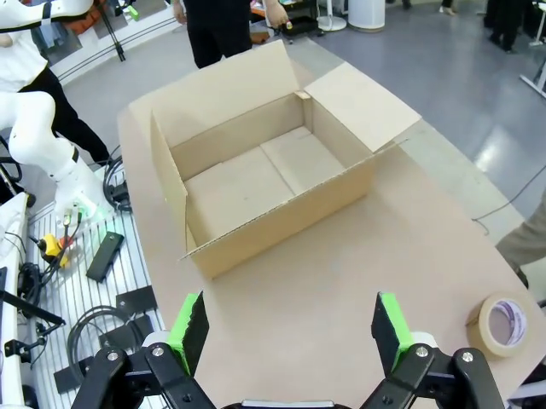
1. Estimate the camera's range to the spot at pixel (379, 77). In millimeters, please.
The depth is 2219 millimeters.
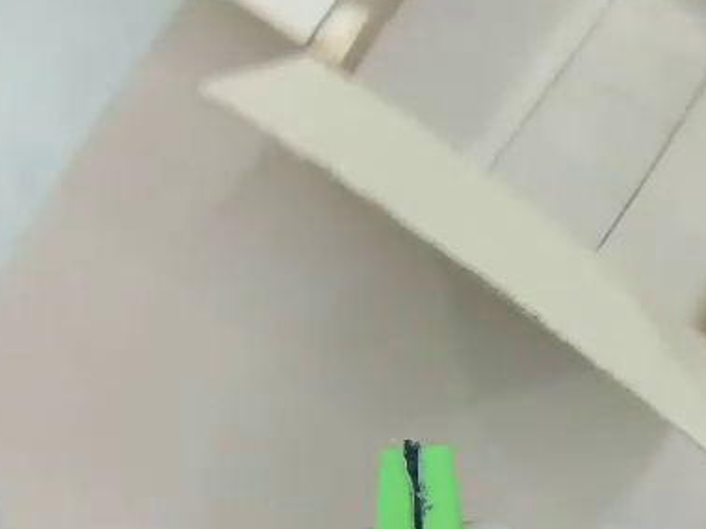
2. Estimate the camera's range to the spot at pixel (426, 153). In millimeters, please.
The depth is 346 millimeters.
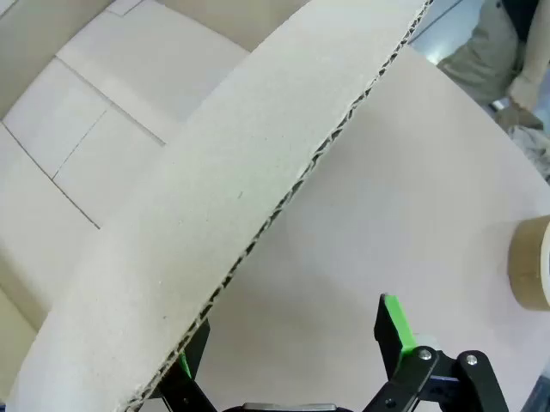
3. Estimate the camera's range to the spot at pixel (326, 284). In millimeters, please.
The depth is 252 millimeters.
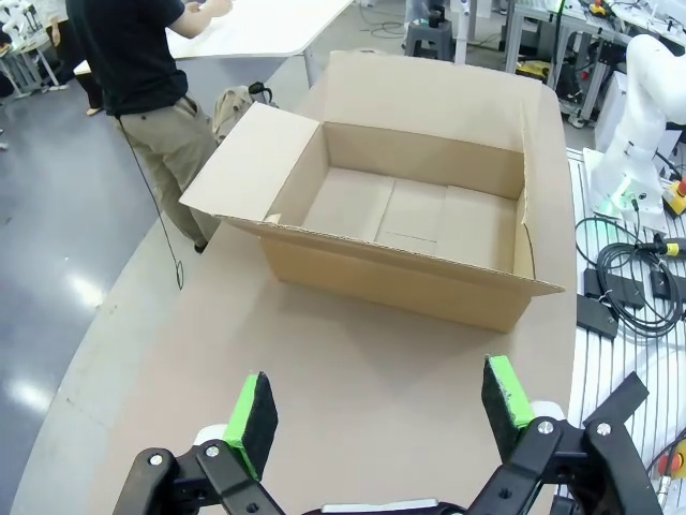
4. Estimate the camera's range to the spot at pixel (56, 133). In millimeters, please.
The depth is 2647 millimeters.
